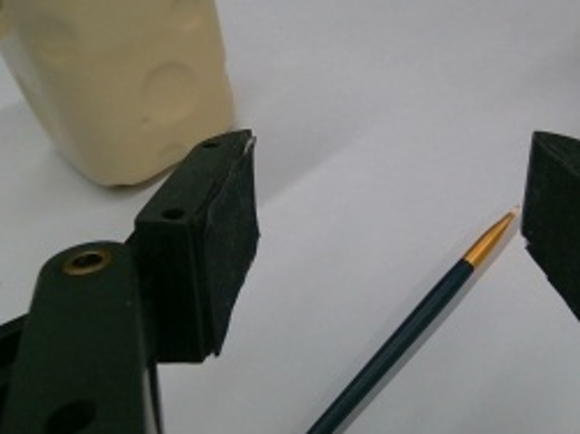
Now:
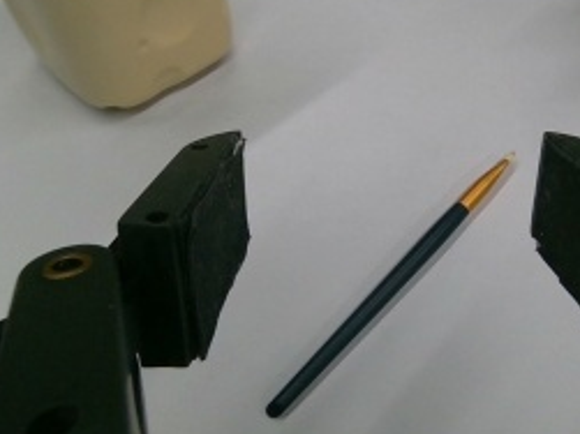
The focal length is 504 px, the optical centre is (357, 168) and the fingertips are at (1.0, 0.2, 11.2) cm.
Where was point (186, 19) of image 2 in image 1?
[185, 97]
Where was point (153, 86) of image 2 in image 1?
[158, 162]
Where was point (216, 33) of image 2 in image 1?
[217, 110]
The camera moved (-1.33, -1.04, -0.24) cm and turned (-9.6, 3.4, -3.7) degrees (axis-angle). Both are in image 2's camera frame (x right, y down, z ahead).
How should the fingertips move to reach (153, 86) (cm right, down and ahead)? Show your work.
Same point in image 1: (158, 162)
Lens distortion: small
Corrected for the turn = (158, 162) rotated by (9.6, -3.4, 3.7) degrees = (122, 61)
Parallax in x = 122 - 153 = -31 px
Pixels from centre = 122 - 357 = -235 px
Depth = (focal length · move right - pixels from centre · move ahead) / parallax = (504 · (-1.33) - (-235) · (-0.24)) / (-31) = (-670.32 - 56.4) / (-31) = -726.72 / (-31) = 23.4 cm
Right of the camera = (x - centre x) · depth / focal length = (153 - 357) · 23.4 / 504 = -9.5 cm
Down from the camera = (y - centre y) · depth / focal length = (86 - 168) · 23.4 / 504 = -3.8 cm
From the fingertips = (right, down, depth) - fingertips = (-9.5, -3.8, 23.4) - (1.0, 0.2, 11.2) = (-10.5, -4.0, 12.2) cm
Is that point where the fingertips would close? no
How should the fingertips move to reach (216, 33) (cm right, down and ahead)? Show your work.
Same point in image 1: (217, 110)
Lens distortion: small
Corrected for the turn = (217, 110) rotated by (9.6, -3.4, 3.7) degrees = (186, 9)
Parallax in x = 186 - 216 = -30 px
Pixels from centre = 186 - 357 = -171 px
Depth = (focal length · move right - pixels from centre · move ahead) / parallax = (504 · (-1.33) - (-171) · (-0.24)) / (-30) = (-670.32 - 41.04) / (-30) = -711.36 / (-30) = 23.7 cm
Right of the camera = (x - centre x) · depth / focal length = (216 - 357) · 23.7 / 504 = -6.6 cm
Down from the camera = (y - centre y) · depth / focal length = (33 - 168) · 23.7 / 504 = -6.3 cm
From the fingertips = (right, down, depth) - fingertips = (-6.6, -6.3, 23.7) - (1.0, 0.2, 11.2) = (-7.6, -6.5, 12.5) cm
Is that point where the fingertips would close? no
